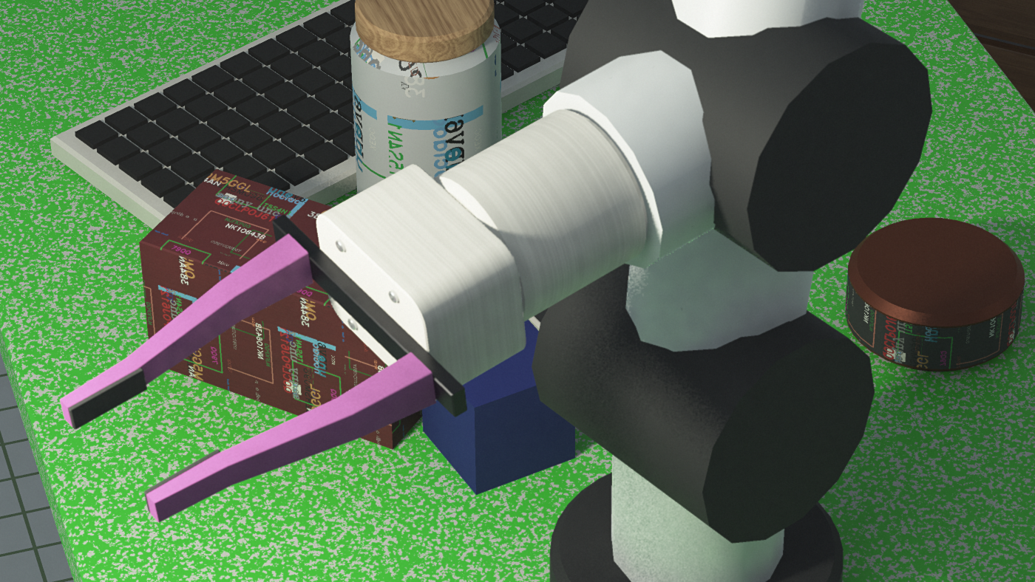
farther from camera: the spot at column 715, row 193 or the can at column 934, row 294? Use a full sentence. For the spot at column 715, row 193 versus the can at column 934, row 294, the deeper object is the can at column 934, row 294.
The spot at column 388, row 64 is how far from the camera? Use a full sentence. The scene depth at the spot at column 388, row 64 is 5.3 ft.
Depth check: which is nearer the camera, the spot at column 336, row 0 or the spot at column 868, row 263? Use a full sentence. Out of the spot at column 336, row 0 and the spot at column 868, row 263, closest to the camera is the spot at column 868, row 263.
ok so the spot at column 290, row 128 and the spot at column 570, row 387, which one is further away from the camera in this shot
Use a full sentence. Of the spot at column 290, row 128 and the spot at column 570, row 387, the one sitting further away is the spot at column 290, row 128.
